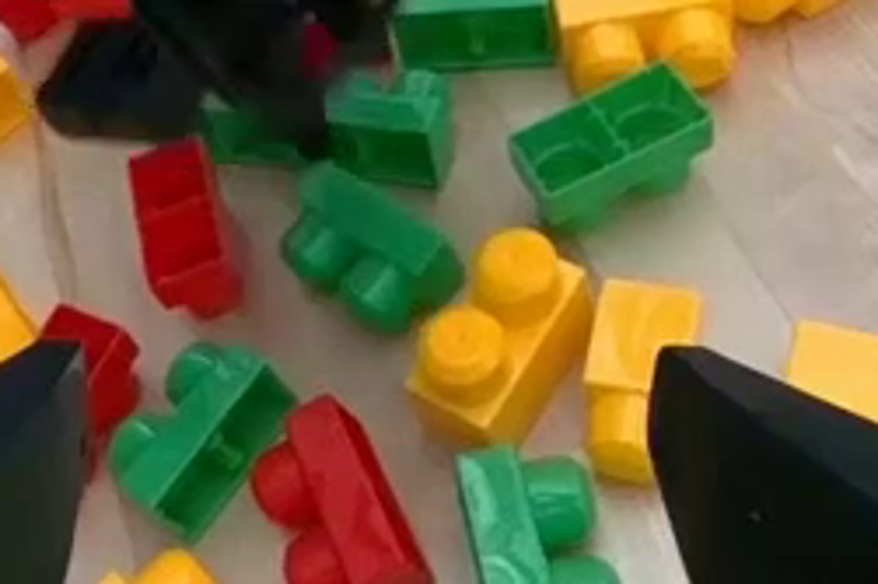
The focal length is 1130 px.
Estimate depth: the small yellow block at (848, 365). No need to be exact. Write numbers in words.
thirty-three centimetres
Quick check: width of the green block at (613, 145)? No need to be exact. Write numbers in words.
four centimetres
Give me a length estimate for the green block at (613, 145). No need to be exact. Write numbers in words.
seven centimetres
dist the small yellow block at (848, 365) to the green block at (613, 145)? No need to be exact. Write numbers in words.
ten centimetres
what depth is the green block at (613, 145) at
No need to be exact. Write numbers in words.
thirty-nine centimetres
